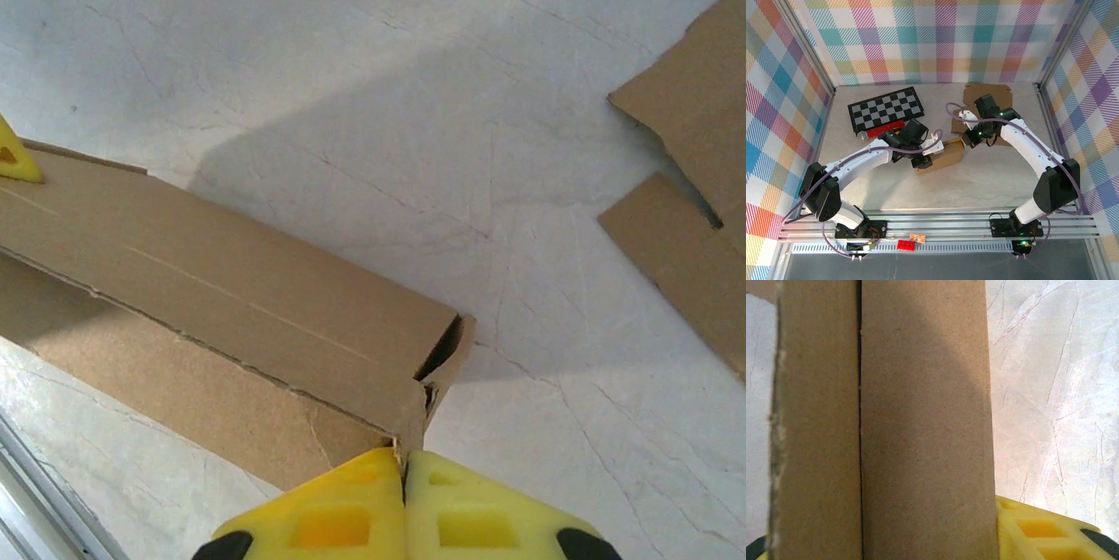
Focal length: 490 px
How far forward of the tool tip is the box at x=251, y=330, along the tool axis? Approx. 0.028m.
Would the gripper have to move left or right to meet the box at x=251, y=330? Left.
